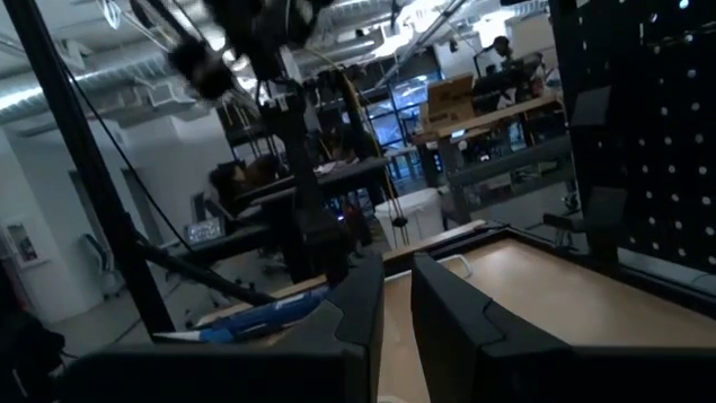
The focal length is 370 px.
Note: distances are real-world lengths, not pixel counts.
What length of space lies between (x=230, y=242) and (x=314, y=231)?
0.518 meters

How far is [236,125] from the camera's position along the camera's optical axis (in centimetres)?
499.5

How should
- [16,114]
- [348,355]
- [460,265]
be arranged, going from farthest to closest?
[16,114]
[460,265]
[348,355]

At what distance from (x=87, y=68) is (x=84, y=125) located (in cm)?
454.7

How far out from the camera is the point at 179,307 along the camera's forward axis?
3.527m

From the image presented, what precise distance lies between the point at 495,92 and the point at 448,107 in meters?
0.350

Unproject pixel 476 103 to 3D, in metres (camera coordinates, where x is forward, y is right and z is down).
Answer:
(2.366, 0.764, -0.632)

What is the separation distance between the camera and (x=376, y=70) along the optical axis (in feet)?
16.980

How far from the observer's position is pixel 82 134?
2.109 ft

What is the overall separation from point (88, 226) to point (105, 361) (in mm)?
5901

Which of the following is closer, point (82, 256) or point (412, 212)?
point (412, 212)

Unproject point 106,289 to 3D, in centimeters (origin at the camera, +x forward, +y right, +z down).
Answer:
(464.8, -319.6, 111.8)

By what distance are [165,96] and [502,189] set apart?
438.0 centimetres

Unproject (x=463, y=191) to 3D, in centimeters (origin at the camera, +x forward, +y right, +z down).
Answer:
(244.9, 70.7, -6.7)

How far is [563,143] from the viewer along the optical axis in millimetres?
2460

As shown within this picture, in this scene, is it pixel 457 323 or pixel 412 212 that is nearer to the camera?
pixel 457 323

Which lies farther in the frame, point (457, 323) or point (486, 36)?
point (486, 36)

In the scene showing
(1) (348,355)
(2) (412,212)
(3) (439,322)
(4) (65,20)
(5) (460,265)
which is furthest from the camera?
(4) (65,20)

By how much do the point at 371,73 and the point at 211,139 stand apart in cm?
238.1

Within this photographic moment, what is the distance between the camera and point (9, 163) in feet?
13.574

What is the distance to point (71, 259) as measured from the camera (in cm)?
433.5

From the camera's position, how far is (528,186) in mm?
2702

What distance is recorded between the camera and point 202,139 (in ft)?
16.257
